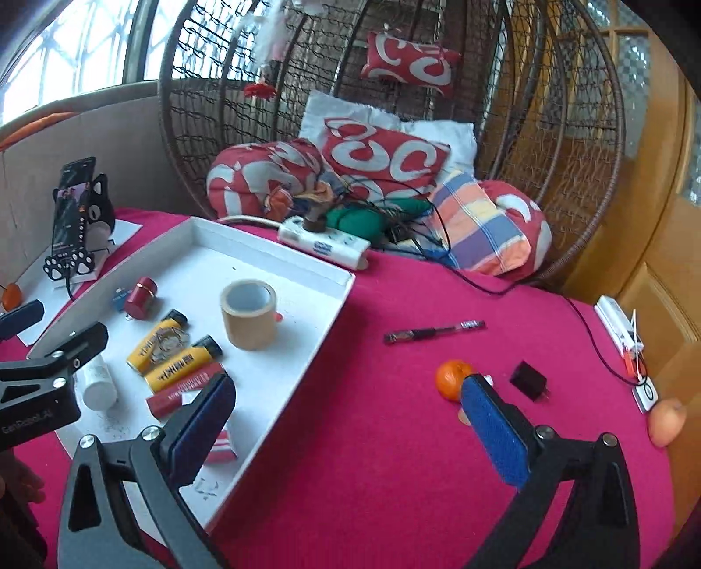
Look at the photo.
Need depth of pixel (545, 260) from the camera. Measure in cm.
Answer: About 43.2 centimeters
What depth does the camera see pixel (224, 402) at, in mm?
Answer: About 95 millimeters
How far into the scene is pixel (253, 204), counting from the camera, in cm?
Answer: About 41.5 centimeters
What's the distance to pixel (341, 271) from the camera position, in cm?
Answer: About 29.6 centimeters
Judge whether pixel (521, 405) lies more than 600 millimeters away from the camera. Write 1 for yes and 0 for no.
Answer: 0
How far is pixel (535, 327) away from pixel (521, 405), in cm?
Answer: About 15.5 centimeters
